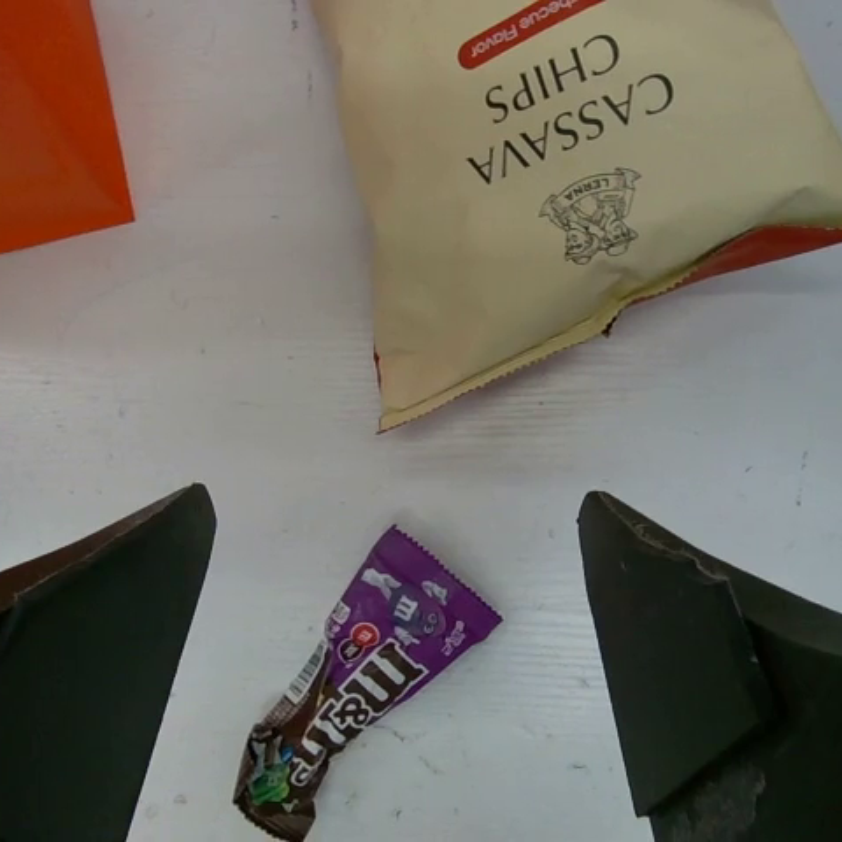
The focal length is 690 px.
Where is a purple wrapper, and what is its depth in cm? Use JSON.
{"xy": [406, 621], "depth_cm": 28.1}
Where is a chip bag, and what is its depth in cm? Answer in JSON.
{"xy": [569, 158], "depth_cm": 21.4}
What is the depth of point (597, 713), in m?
0.296
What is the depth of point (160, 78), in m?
0.316
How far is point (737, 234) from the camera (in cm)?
21.9
